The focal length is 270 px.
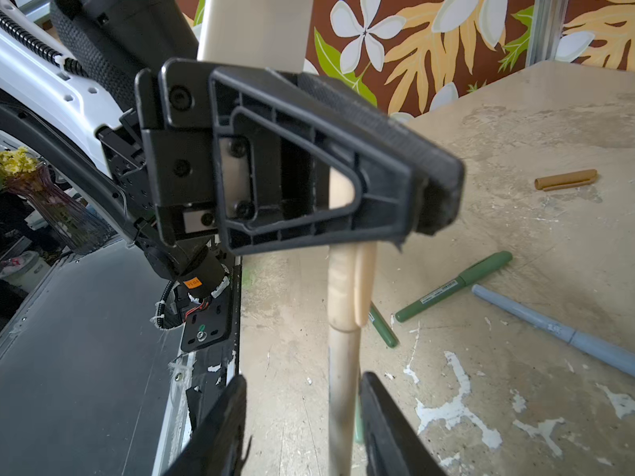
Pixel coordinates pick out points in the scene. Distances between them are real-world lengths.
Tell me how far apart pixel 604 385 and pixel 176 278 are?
436 millimetres

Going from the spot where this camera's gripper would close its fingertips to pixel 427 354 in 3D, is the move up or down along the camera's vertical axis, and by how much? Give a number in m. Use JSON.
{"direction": "down", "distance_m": 0.055}

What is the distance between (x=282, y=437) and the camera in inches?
10.07

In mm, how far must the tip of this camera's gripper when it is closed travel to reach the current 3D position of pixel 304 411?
204

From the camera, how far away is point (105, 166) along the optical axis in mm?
213

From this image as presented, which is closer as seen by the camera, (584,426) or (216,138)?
(216,138)

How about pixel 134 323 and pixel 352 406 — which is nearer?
pixel 352 406

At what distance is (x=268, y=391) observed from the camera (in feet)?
0.950

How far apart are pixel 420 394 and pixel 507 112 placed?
49.7 centimetres

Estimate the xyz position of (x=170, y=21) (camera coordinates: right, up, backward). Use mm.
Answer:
(-83, 115, -146)

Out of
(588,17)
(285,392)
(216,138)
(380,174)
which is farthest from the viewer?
(588,17)

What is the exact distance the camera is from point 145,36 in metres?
0.140

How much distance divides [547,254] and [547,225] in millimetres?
42

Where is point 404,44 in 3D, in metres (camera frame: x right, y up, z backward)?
(0.176, 0.373, -0.561)

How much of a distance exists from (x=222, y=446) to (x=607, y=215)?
418mm

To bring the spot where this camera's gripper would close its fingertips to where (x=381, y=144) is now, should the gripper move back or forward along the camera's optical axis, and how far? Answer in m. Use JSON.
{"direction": "back", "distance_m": 0.032}

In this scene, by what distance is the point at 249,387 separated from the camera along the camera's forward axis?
29.9 centimetres

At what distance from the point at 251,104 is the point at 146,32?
11.3cm

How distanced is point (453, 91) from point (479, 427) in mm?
650

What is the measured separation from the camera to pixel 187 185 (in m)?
0.102

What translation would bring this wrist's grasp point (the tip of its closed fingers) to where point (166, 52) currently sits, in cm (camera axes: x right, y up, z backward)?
(-7.9, 14.9, -5.2)

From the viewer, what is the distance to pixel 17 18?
0.205 meters

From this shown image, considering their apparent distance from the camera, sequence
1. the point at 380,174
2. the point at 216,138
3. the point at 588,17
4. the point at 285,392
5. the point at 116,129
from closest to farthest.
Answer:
the point at 380,174
the point at 216,138
the point at 116,129
the point at 285,392
the point at 588,17

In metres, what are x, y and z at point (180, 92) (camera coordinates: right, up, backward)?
(-0.047, 0.046, -0.088)

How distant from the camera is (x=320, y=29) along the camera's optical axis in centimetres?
51.1

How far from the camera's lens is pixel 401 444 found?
6.8 centimetres

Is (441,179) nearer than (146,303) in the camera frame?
Yes
